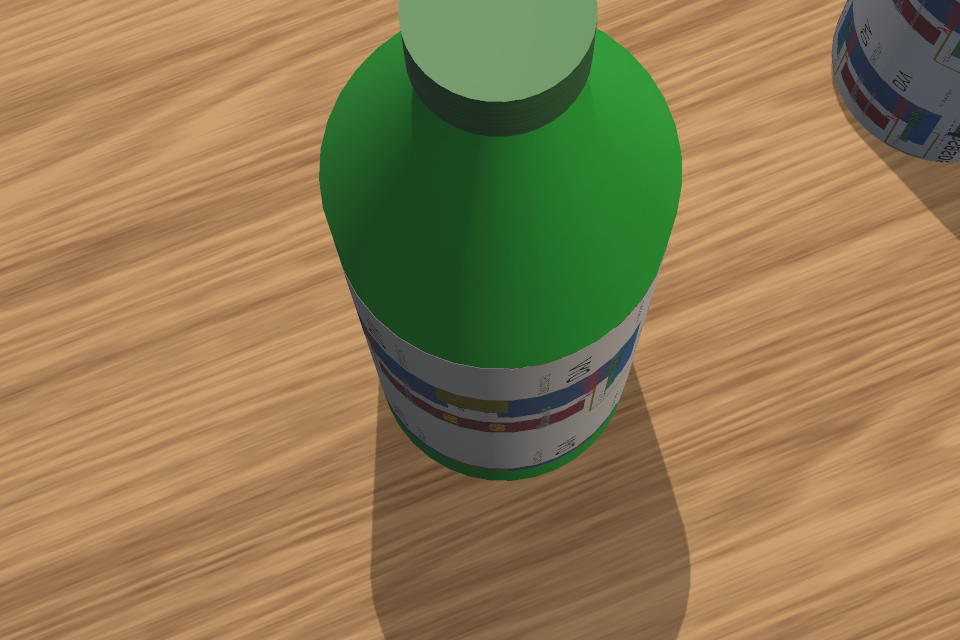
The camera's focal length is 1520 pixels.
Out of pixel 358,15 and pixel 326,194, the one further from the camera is pixel 358,15.
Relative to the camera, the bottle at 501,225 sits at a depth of 258 mm.
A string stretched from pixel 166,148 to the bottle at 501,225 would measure 212 mm.
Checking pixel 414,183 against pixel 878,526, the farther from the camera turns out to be pixel 878,526.
